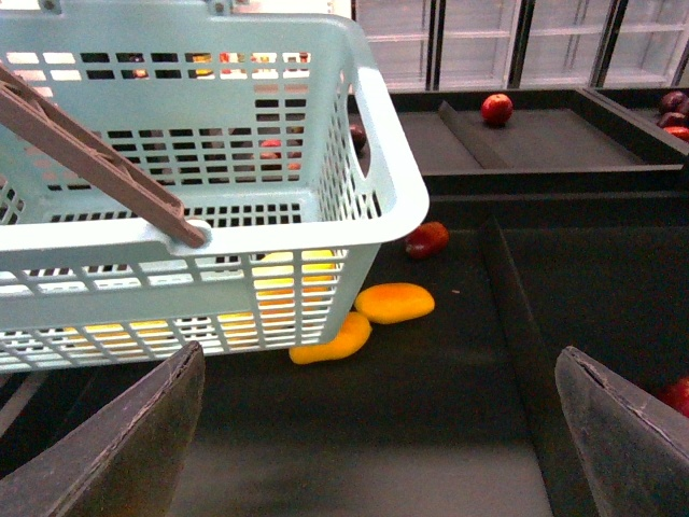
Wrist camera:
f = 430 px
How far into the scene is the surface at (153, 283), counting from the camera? 238 millimetres.
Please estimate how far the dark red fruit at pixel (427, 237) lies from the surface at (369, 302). 192 millimetres.
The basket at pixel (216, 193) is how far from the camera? 487 millimetres.
